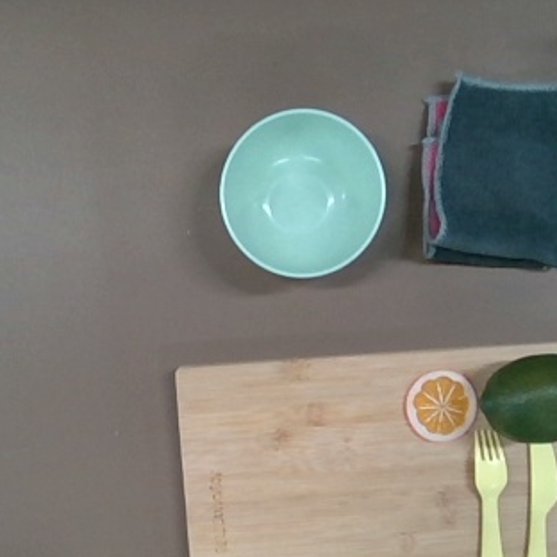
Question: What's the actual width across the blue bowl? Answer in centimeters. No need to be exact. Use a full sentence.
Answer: From the image, the width of the blue bowl is estimated at 12 centimeters.

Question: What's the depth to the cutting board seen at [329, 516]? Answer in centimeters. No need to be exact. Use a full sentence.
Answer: Looking through the camera, the cutting board seen at [329, 516] is about 57 centimeters away.

